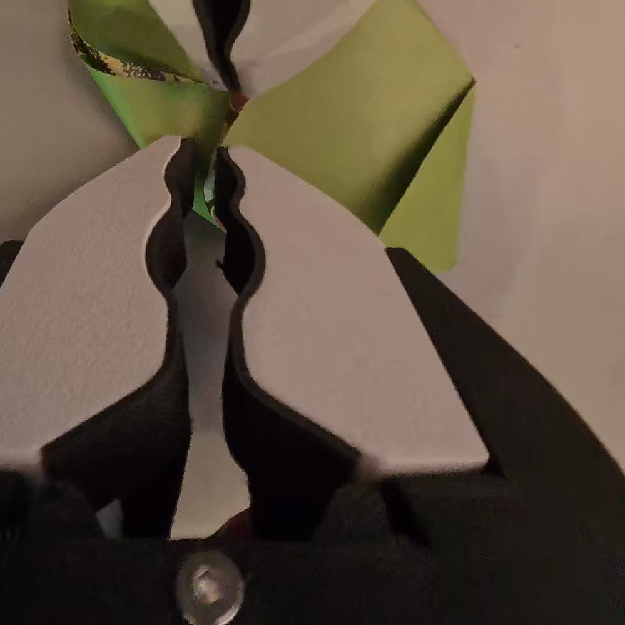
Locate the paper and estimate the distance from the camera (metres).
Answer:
[352, 139], 0.148 metres

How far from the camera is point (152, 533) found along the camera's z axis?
6.70 inches

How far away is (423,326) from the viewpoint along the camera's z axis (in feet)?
0.283

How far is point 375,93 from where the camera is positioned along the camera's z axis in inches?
5.72

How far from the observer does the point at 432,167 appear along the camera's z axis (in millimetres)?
152

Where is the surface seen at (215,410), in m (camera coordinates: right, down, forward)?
(-0.028, 0.025, 0.163)

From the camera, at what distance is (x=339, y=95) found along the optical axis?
14.3 cm

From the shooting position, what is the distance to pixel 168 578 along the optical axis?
0.054 m

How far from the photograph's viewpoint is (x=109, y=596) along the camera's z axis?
0.052m

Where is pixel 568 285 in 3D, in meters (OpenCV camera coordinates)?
(0.068, -0.010, 0.176)

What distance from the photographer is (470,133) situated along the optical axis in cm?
15.5
